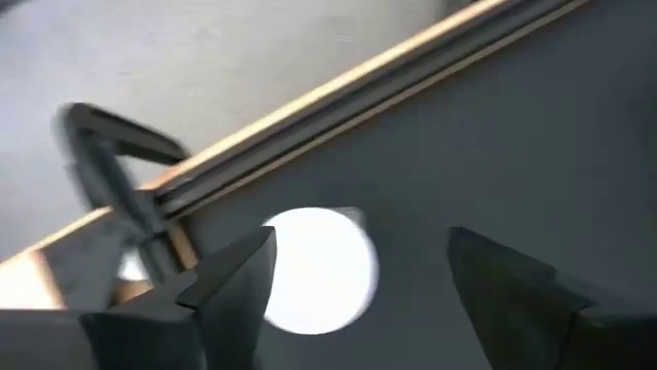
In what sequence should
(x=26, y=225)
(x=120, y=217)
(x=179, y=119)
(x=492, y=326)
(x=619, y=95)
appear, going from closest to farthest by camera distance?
(x=492, y=326) < (x=120, y=217) < (x=619, y=95) < (x=179, y=119) < (x=26, y=225)

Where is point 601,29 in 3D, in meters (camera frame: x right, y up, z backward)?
(0.179, 0.106, -0.218)

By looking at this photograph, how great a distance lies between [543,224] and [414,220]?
83 millimetres

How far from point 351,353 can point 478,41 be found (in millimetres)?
216

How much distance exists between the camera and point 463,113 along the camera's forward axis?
220mm

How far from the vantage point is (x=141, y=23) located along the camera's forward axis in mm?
766

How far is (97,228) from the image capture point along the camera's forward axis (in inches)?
8.10

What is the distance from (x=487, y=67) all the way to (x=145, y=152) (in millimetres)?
264

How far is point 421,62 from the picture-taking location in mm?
209

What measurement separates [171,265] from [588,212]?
27.0 centimetres

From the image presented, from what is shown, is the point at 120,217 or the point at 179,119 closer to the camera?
the point at 120,217

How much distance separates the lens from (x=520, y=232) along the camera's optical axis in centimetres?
21.4

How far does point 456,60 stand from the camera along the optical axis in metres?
0.214

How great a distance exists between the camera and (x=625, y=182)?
21.3 cm

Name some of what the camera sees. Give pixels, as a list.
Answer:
- lid [312,269]

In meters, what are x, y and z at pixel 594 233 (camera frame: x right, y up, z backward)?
(0.170, -0.029, -0.212)

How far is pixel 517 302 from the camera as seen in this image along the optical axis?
71mm

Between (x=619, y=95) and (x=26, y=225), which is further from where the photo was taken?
(x=26, y=225)
